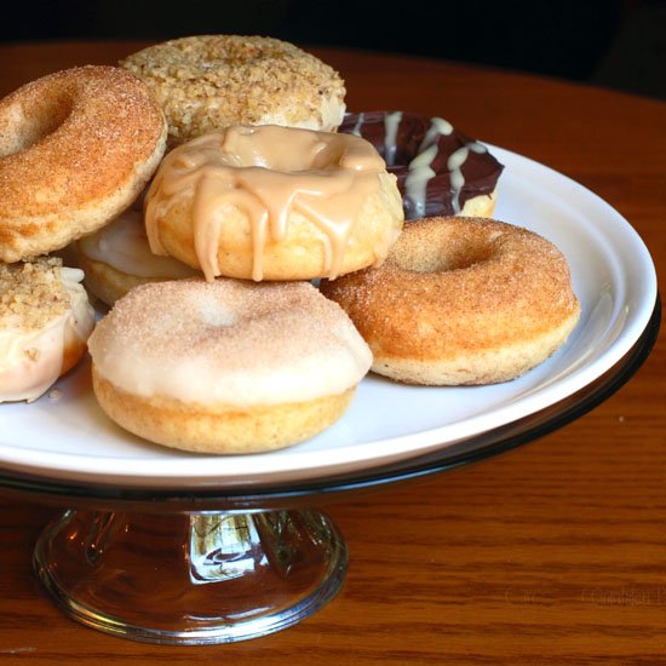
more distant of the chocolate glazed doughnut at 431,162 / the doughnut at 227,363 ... the chocolate glazed doughnut
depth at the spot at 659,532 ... 58.6 cm
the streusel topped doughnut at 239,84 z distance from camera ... 59.5 cm
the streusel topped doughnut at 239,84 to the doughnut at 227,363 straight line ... 14.3 cm
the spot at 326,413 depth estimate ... 49.5 cm
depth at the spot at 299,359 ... 49.0 cm
